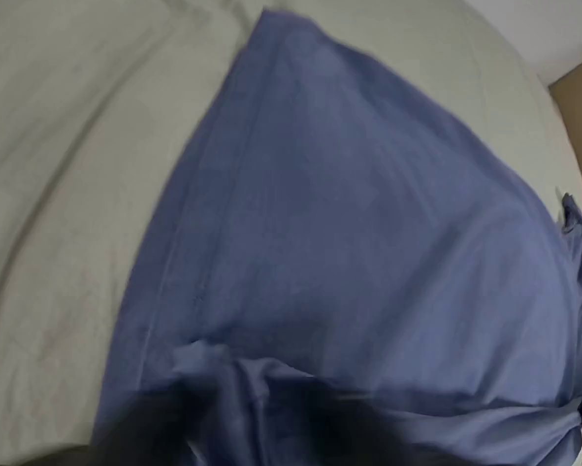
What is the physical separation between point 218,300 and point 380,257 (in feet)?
0.326

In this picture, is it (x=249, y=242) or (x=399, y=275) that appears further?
(x=399, y=275)

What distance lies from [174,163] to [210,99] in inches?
1.68

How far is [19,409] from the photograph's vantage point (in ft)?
0.210

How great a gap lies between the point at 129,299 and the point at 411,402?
17.9cm

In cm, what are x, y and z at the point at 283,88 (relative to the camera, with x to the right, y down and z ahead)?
(-0.2, -9.6, 17.3)

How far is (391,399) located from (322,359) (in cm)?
6.0

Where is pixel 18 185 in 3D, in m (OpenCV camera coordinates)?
(-0.127, -0.028, 0.090)

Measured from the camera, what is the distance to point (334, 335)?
5.61 inches

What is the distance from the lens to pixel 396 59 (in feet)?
0.664

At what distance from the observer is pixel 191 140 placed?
0.124 meters

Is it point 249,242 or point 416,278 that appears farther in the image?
point 416,278

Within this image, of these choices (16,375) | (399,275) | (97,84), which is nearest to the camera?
(16,375)

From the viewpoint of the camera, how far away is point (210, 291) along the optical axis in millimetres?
126

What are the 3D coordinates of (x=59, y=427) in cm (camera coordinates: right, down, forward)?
(-9.6, 8.1, 6.9)

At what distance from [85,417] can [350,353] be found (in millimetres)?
136

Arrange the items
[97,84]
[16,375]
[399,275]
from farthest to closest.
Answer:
[399,275], [97,84], [16,375]

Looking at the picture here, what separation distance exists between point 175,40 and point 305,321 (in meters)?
0.182

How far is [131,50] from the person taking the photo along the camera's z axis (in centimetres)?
12.7

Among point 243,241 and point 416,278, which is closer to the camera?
point 243,241

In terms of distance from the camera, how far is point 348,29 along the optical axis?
0.194 metres

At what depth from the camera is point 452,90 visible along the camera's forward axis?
225mm

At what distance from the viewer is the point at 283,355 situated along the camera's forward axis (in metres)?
0.131
